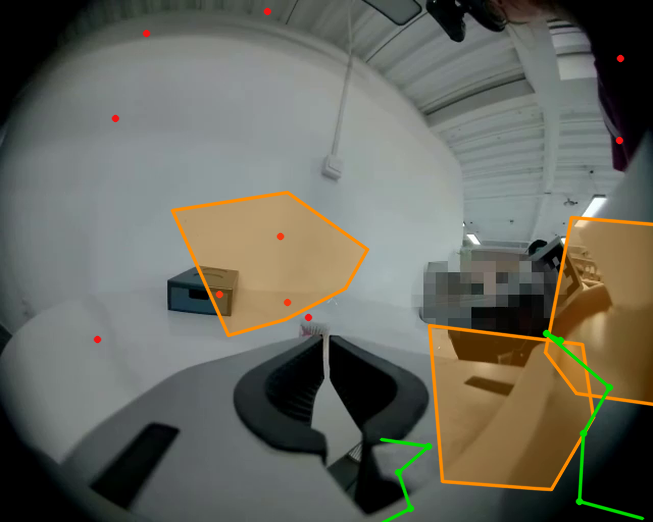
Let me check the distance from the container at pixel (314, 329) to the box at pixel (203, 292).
255 millimetres.
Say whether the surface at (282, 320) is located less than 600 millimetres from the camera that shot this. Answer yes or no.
Yes.
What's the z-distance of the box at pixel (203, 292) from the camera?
283 millimetres.
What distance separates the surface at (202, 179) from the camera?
422 millimetres.
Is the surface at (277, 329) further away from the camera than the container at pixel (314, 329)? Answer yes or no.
Yes.
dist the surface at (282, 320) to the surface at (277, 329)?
47 millimetres.
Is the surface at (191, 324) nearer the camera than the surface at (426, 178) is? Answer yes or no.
Yes.
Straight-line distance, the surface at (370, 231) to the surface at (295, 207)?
409 millimetres.
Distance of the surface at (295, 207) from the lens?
597 millimetres.
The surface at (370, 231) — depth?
790 millimetres.
